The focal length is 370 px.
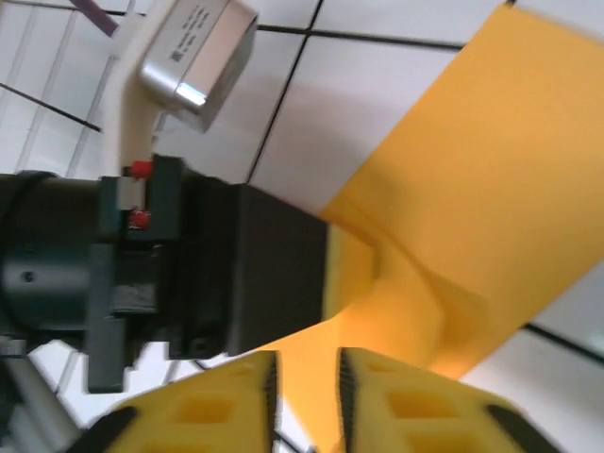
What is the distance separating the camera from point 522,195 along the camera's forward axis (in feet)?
0.469

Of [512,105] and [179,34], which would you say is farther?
[512,105]

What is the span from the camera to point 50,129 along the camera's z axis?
35.9 cm

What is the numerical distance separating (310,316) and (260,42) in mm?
177

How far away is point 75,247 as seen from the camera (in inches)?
4.59

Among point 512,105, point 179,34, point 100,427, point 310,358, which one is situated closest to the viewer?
point 100,427

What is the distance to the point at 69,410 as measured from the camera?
0.903 ft

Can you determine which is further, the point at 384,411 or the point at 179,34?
the point at 179,34

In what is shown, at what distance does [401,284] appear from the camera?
161mm

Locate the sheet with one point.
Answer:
(472, 179)

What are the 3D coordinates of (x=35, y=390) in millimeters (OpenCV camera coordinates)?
(-217, 130, 301)

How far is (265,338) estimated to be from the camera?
128 millimetres

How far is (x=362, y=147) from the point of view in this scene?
18.2 centimetres

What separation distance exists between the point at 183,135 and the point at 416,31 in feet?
0.520

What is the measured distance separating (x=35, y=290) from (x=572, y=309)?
0.587 ft

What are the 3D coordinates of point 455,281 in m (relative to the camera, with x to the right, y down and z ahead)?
(0.062, 0.021, 0.151)

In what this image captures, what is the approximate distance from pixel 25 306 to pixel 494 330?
6.43 inches

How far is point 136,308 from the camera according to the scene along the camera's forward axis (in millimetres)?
99
